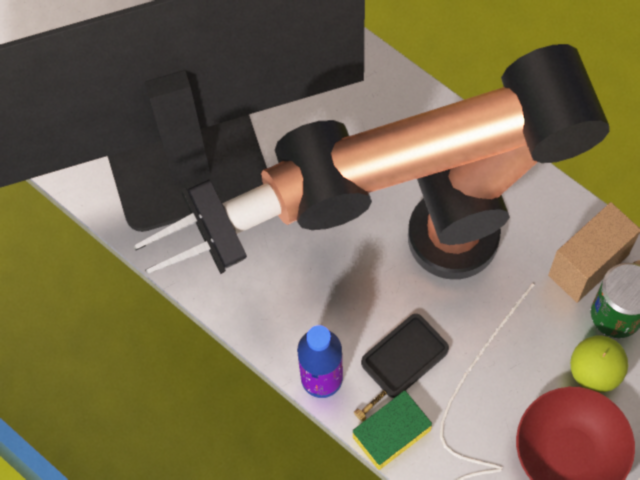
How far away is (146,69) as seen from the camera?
5.919 ft

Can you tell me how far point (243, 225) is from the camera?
70.76 inches

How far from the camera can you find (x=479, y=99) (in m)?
1.733

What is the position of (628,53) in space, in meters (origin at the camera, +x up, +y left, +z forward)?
(0.392, -0.648, 2.960)

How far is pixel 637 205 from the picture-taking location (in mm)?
2829

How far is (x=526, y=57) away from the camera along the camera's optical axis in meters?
1.697

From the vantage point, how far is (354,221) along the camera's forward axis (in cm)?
205.1

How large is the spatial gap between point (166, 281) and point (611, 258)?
62.7 cm

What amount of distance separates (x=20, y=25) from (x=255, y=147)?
1.412 ft

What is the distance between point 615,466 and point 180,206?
2.346 feet

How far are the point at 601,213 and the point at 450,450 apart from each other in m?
0.386

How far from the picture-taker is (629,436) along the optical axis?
73.96 inches

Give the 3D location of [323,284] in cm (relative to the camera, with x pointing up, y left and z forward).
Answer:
(-6.4, -0.5, 201.6)

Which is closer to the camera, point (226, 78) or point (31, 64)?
point (31, 64)

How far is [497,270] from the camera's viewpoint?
201.7 centimetres

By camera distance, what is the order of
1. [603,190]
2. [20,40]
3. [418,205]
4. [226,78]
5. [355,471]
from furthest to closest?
[603,190]
[355,471]
[418,205]
[226,78]
[20,40]

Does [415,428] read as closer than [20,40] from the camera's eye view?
No
